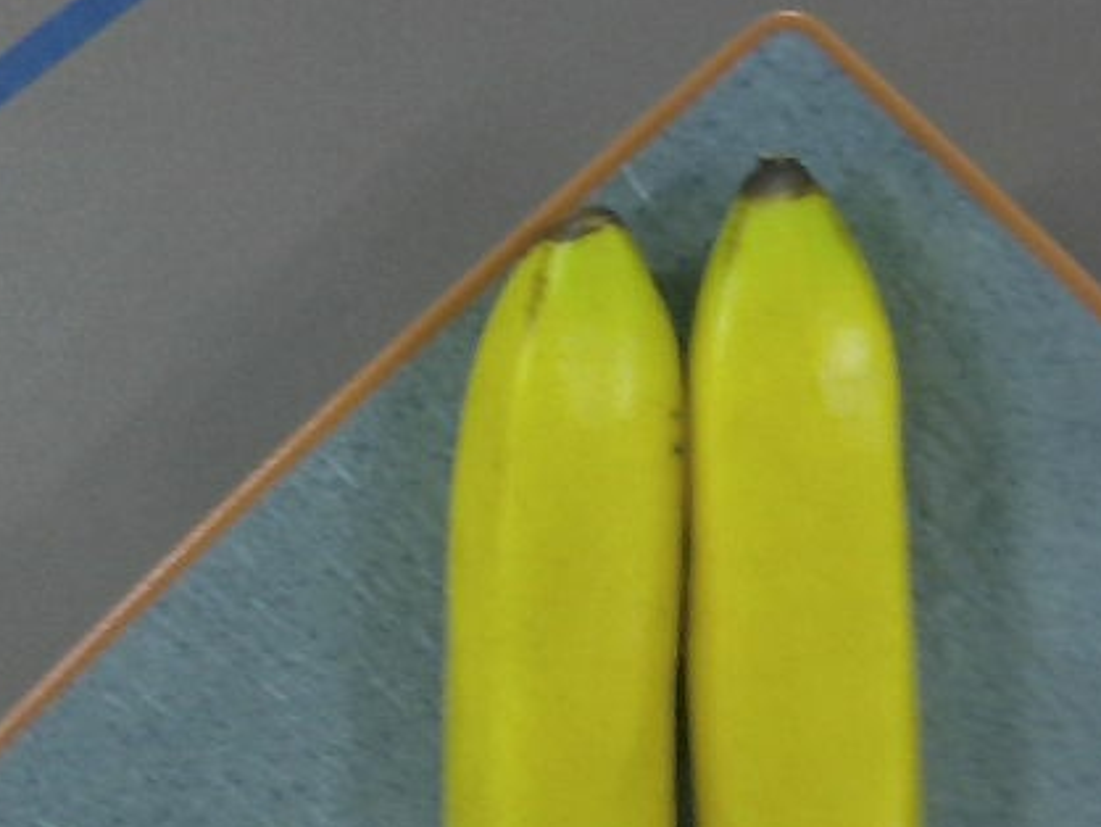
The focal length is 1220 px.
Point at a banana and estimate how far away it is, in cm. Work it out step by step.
Location: (799, 646)
Opposite edges: (689, 639), (912, 622)
Size in pixels = sqrt((912 - 689)^2 + (639 - 622)^2) = 224 px
Actual size: about 3.5 cm
Depth = focal length * actual size / size in pixels = 1220 * 3.5 / 224 = 19.1 cm
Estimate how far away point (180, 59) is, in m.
0.282
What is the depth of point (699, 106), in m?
0.205
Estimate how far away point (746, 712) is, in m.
0.188
